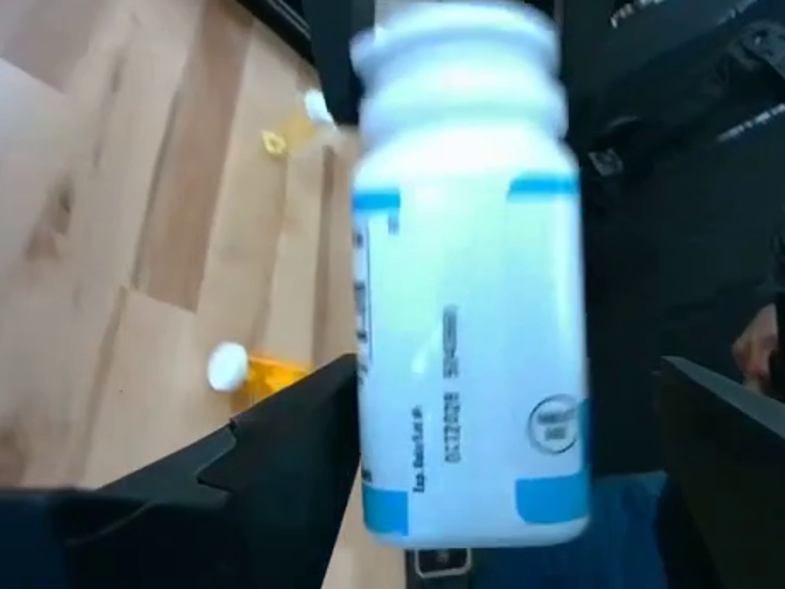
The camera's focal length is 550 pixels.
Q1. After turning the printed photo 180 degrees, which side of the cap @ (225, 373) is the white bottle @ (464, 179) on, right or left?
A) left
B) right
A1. A

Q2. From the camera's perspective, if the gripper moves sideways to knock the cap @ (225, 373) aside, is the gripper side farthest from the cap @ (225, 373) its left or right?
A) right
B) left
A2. A

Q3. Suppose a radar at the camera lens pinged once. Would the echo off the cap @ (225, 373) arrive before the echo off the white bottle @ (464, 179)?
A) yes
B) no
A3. B

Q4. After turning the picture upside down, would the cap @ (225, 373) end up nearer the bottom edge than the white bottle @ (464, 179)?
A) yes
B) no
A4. B

